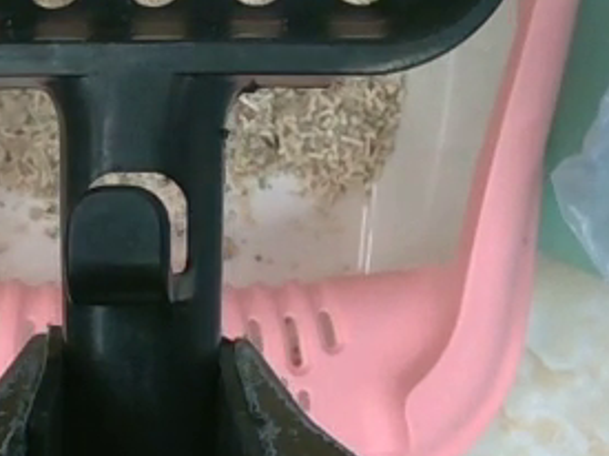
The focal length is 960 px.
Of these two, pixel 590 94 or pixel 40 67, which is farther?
pixel 590 94

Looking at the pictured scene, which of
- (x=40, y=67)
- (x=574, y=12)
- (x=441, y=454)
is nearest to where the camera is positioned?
(x=40, y=67)

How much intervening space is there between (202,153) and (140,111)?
0.010 metres

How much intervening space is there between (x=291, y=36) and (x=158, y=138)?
2.2 centimetres

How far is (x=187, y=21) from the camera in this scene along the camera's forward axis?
0.135 m

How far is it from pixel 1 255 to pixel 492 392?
0.615 feet

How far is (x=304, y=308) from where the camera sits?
0.316 meters

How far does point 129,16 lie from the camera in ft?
0.449

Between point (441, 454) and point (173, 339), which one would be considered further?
point (441, 454)

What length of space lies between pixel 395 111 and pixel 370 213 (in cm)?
4.3

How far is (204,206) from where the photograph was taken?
0.130 m

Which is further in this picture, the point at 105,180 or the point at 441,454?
the point at 441,454

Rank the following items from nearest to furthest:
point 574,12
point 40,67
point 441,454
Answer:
point 40,67
point 574,12
point 441,454

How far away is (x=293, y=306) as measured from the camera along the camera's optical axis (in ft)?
1.037

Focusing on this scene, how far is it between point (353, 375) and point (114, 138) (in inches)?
7.85

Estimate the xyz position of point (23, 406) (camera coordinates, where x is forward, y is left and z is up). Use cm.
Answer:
(10.8, 3.3, -2.1)

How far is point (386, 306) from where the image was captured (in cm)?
31.9

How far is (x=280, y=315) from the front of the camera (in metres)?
0.313

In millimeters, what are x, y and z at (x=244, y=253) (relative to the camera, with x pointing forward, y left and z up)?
(393, 26, -10)

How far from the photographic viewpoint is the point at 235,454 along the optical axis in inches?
4.34

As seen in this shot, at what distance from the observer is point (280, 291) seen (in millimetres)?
320

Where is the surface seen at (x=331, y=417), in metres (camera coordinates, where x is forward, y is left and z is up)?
(0.310, -0.007, -0.060)

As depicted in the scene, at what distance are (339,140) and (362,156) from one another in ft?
0.040
